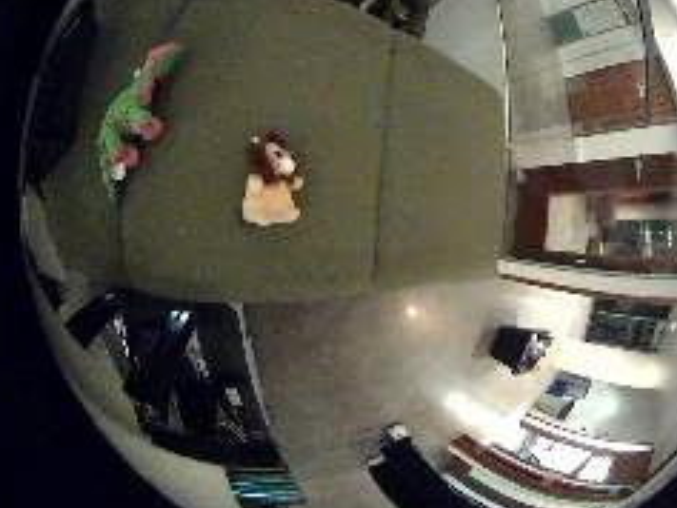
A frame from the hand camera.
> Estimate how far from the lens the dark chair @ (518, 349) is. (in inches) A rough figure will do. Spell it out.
Fifty inches.
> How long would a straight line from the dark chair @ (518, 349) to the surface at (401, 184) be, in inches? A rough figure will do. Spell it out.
Sixty-eight inches.
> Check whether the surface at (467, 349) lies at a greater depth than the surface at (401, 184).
Yes.
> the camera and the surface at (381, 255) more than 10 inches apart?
Yes.
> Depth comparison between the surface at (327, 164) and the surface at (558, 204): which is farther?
The surface at (558, 204).
